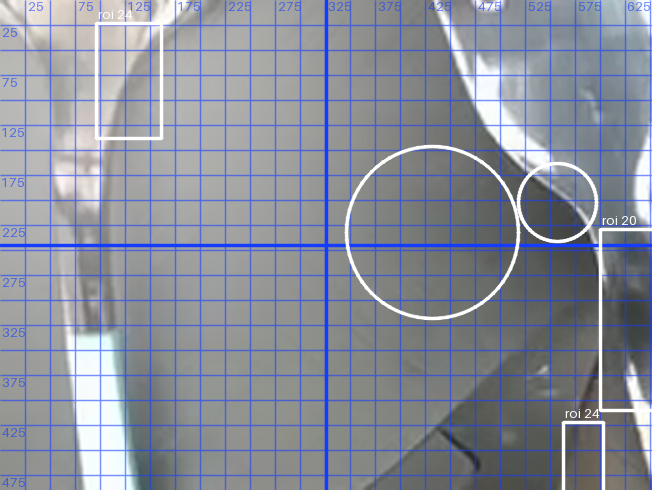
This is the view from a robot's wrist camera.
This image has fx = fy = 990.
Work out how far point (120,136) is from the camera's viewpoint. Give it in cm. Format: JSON {"value_cm": 11.6}
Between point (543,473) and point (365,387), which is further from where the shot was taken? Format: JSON {"value": "point (365,387)"}
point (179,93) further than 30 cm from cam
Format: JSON {"value": false}
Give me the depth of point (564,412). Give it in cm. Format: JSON {"value_cm": 7.6}
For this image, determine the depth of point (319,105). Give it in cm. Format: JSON {"value_cm": 11.2}
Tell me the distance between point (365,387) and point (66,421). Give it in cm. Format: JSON {"value_cm": 3.4}
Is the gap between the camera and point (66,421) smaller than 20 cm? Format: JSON {"value": true}
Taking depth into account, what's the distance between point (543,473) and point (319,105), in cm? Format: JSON {"value_cm": 5.7}
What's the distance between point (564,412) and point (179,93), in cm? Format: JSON {"value_cm": 5.9}
